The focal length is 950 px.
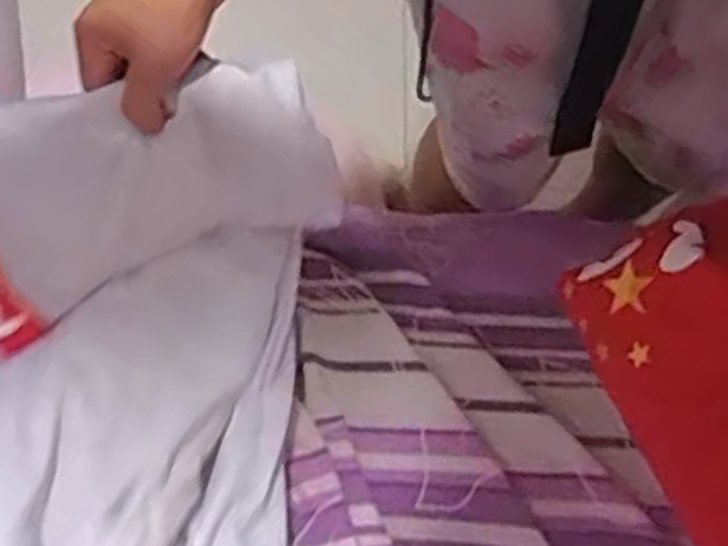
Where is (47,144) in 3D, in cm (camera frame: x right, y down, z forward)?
(-18.6, -7.5, 54.7)

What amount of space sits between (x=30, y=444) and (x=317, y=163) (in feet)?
0.792

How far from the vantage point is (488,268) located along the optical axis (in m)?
0.744

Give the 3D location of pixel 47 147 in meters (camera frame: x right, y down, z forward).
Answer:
(-0.186, -0.074, 0.548)

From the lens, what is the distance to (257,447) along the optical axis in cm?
56.4

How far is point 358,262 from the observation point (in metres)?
0.677

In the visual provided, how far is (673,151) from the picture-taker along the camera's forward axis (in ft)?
2.574

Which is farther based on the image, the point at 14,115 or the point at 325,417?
the point at 325,417

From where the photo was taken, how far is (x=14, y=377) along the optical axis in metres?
0.579

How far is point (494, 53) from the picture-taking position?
2.030ft

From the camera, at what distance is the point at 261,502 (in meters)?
0.553

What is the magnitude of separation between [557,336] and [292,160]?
224 millimetres

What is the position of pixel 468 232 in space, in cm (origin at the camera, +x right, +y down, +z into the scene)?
(7.8, -3.1, 73.1)

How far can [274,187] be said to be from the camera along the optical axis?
1.855 ft

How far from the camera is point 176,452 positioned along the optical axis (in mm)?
557

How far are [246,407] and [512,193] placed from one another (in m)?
0.287

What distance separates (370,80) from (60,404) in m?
0.958

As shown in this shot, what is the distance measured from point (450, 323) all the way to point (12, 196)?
0.299 metres

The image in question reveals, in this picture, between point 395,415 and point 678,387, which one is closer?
point 678,387

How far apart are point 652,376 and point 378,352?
0.612ft
